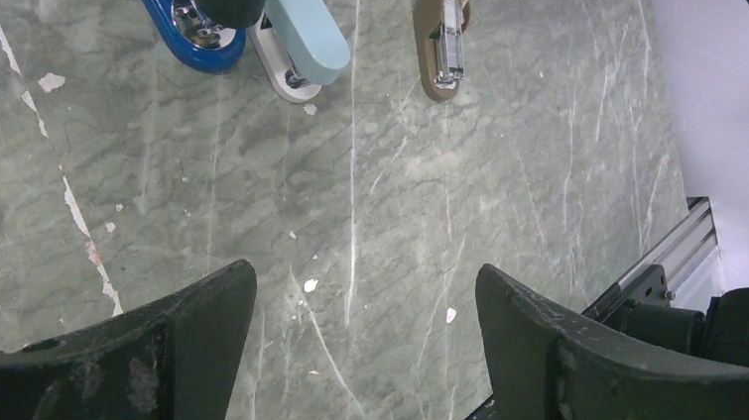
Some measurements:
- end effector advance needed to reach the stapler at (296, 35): 101mm.
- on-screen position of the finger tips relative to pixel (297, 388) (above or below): Above.
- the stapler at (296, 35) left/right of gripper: Left.
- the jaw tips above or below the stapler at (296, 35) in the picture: Below.
